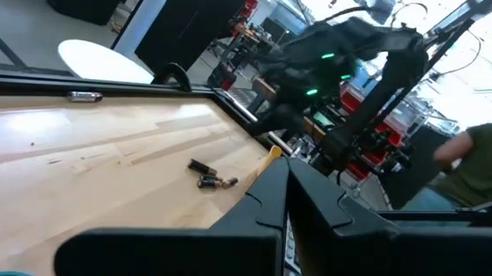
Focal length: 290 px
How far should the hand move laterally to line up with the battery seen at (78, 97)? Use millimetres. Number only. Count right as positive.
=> -272
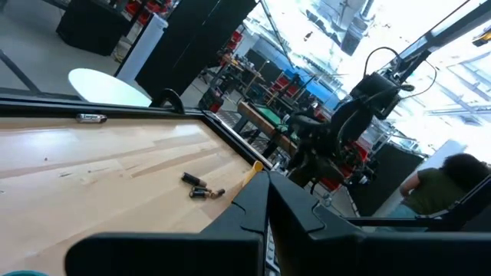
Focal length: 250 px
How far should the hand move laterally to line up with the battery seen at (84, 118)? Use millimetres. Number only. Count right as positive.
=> -272
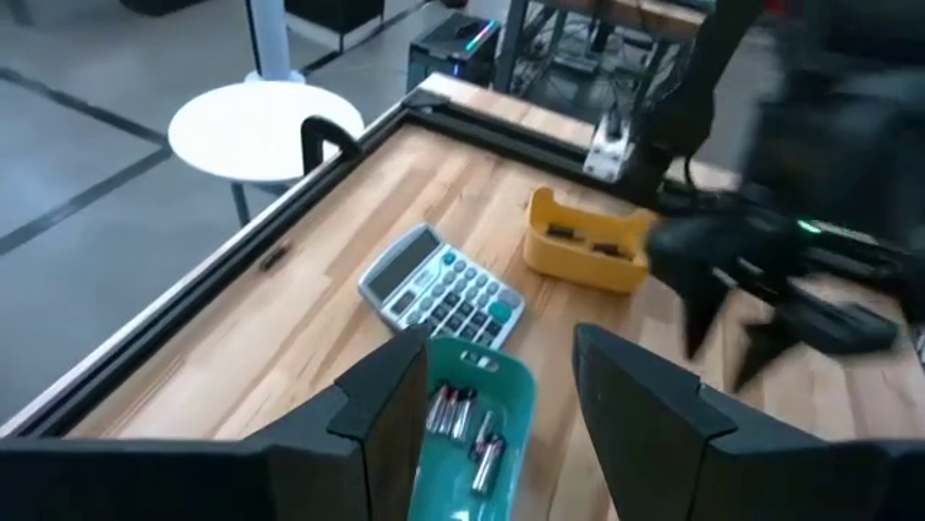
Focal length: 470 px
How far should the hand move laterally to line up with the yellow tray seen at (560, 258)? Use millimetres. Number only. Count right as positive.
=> 93
